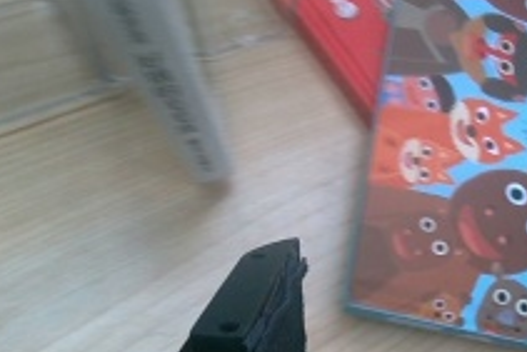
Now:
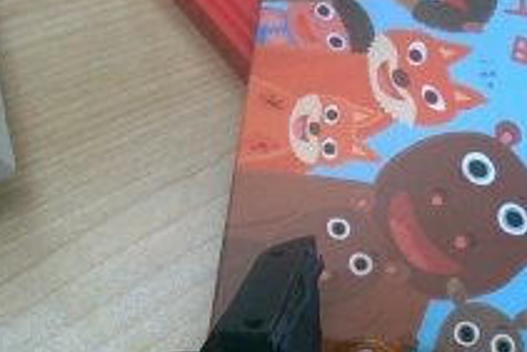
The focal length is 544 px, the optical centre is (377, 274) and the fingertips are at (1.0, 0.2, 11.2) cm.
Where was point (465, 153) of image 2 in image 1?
[509, 183]
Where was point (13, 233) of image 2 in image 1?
[222, 212]
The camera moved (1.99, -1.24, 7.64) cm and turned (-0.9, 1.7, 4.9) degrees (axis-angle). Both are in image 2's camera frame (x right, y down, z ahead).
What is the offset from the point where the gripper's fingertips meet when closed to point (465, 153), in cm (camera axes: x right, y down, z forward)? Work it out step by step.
Same point in image 1: (509, 183)
Lens distortion: small
With the camera's turn undone = (509, 183) rotated by (0.9, -1.7, -4.9) degrees = (484, 165)
Disparity in x = 484 - 465 = 19 px
Pixels from centre = 484 - 377 = 107 px
Depth = (focal length · move right - pixels from centre · move ahead) / disparity = (544 · 1.99 - 107 · 7.64) / 19 = (1082.56 - 817.48) / 19 = 265.08 / 19 = 14.0 cm
Right of the camera = (x - centre x) · depth / focal length = (465 - 377) · 14.0 / 544 = 2.3 cm
Down from the camera = (y - centre y) · depth / focal length = (153 - 274) · 14.0 / 544 = -3.1 cm
Offset = (right, down, depth) - fingertips = (2.3, -3.1, 14.0) - (1.0, 0.2, 11.2) = (1.3, -3.3, 2.8) cm
Between the fingers? no
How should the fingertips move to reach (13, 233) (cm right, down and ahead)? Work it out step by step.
Same point in image 1: (222, 212)
Lens distortion: small
With the camera's turn undone = (222, 212) rotated by (0.9, -1.7, -4.9) degrees = (199, 217)
Disparity in x = 199 - 13 = 186 px
Pixels from centre = 199 - 377 = -178 px
Depth = (focal length · move right - pixels from centre · move ahead) / disparity = (544 · 1.99 - (-178) · 7.64) / 186 = (1082.56 - (-1359.92)) / 186 = 2442.48 / 186 = 13.1 cm
Right of the camera = (x - centre x) · depth / focal length = (13 - 377) · 13.1 / 544 = -8.8 cm
Down from the camera = (y - centre y) · depth / focal length = (233 - 274) · 13.1 / 544 = -1.0 cm
Offset = (right, down, depth) - fingertips = (-8.8, -1.0, 13.1) - (1.0, 0.2, 11.2) = (-9.8, -1.2, 1.9) cm
Between the fingers? no
